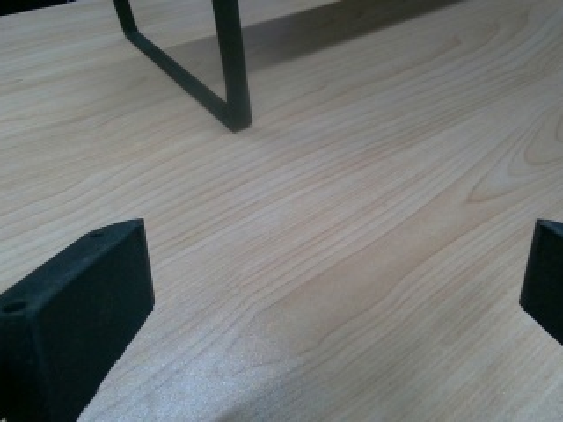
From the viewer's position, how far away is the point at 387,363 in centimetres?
14.6

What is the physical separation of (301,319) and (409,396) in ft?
0.165

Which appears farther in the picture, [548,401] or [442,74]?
[442,74]

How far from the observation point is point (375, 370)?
0.144 metres

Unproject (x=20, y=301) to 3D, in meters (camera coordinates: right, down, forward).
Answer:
(-0.040, 0.014, 0.059)

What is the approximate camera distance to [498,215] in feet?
0.641

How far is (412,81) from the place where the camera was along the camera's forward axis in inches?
11.86

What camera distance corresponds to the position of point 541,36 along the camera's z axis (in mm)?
351

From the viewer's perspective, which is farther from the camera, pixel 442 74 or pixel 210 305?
pixel 442 74

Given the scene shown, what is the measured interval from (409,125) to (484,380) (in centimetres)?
17.1

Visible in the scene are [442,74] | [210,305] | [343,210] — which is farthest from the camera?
[442,74]

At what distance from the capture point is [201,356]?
0.153m

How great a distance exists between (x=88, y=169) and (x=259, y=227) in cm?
12.3

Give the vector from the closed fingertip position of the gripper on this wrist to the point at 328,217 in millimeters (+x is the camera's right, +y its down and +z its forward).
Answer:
(11, -4, 90)

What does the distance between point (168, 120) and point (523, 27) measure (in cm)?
35.6

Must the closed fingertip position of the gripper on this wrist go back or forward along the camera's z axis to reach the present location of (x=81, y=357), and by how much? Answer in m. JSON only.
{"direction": "back", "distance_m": 0.046}

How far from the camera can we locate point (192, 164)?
24.2 centimetres

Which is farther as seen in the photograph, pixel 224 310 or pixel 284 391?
pixel 224 310

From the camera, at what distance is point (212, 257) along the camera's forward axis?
18.9cm

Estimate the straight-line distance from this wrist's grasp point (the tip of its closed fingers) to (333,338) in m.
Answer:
0.061

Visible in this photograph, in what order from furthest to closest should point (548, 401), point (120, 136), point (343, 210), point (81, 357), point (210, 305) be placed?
point (120, 136)
point (343, 210)
point (210, 305)
point (548, 401)
point (81, 357)

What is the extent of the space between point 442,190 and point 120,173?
19.3 cm

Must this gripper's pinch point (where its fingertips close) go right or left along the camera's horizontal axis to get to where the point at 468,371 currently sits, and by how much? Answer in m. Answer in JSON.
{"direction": "right", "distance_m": 0.057}

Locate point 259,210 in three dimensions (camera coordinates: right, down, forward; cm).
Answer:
(-1.2, 0.0, 21.0)

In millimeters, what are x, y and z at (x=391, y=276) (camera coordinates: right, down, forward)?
(51, 30, 174)

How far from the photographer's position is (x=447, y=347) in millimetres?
148

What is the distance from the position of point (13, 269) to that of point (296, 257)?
13.9cm
